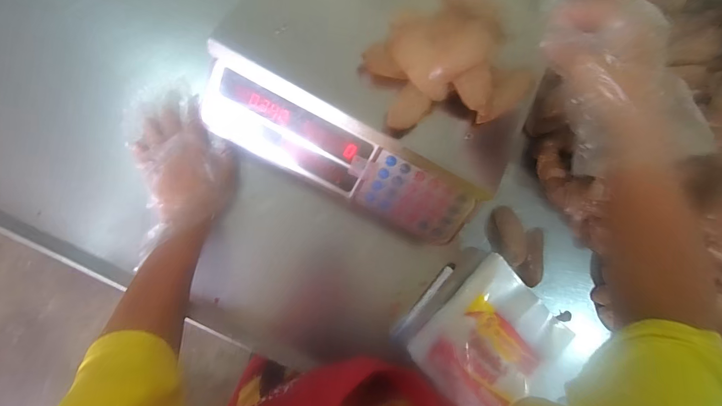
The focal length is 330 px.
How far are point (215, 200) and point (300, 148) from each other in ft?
0.440

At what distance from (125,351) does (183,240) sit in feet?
0.399

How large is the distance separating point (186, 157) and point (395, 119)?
26.1 cm

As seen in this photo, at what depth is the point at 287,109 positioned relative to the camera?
38.3 centimetres

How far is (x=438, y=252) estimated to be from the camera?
47.8cm

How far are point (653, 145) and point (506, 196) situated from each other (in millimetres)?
250

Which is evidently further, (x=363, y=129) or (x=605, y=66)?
(x=363, y=129)

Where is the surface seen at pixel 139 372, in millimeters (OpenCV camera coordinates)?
(-176, 135, 265)

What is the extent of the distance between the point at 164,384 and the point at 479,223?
0.419m

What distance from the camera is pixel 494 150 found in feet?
1.478

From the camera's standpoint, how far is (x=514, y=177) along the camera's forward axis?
0.506m

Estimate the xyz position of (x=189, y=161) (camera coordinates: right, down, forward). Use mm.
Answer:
(-212, -52, 413)

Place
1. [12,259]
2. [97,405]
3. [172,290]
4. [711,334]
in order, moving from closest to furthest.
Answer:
[97,405] < [711,334] < [172,290] < [12,259]

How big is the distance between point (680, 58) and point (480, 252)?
35.7cm

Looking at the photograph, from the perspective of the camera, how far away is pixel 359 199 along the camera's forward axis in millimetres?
418

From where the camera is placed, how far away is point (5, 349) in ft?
3.714

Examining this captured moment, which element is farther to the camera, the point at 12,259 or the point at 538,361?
the point at 12,259

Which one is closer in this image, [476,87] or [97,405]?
[97,405]

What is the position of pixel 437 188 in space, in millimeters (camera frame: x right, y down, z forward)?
(90, -17, 393)

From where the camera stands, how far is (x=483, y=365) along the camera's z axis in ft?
1.443

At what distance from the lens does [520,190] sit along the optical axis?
0.516 meters

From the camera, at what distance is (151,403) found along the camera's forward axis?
25.4 cm

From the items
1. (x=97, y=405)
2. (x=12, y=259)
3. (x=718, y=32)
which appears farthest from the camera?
(x=12, y=259)
